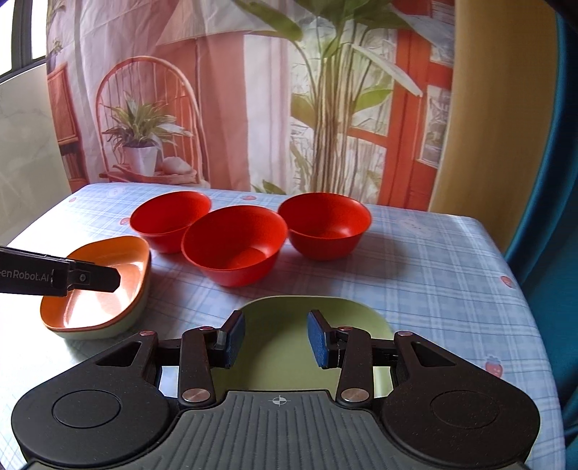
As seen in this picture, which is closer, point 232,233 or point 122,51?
point 232,233

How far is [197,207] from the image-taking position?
1.237ft

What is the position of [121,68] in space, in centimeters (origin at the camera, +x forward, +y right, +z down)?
(49.9, -40.2, -47.7)

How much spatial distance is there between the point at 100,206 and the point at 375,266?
537 mm

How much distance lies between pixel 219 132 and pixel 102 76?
0.43m

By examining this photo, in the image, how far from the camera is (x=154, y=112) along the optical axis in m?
0.56

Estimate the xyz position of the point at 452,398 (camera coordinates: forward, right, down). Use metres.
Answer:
(0.048, 0.042, 0.035)

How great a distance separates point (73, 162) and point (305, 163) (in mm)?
876

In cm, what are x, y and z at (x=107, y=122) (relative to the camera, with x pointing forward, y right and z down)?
(61.9, -49.8, -38.4)

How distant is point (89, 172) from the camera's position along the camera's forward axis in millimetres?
773

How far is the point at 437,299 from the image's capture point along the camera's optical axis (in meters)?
0.27

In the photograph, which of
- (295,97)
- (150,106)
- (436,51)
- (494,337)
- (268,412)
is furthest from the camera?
(150,106)

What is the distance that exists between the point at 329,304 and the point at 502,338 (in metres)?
0.21

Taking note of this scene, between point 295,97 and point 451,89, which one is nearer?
point 451,89

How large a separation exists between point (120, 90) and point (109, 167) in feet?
0.90

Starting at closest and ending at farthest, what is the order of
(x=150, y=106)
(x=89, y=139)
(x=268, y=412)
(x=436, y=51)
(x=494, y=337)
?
(x=268, y=412)
(x=494, y=337)
(x=436, y=51)
(x=150, y=106)
(x=89, y=139)

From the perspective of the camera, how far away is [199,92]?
1.631ft

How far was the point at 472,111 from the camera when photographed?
0.34m

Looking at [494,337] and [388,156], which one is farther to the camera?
[388,156]

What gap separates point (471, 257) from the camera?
12.83 inches

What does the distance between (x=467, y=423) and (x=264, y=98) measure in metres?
0.56

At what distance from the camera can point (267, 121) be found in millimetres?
503

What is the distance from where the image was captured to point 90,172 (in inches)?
30.52
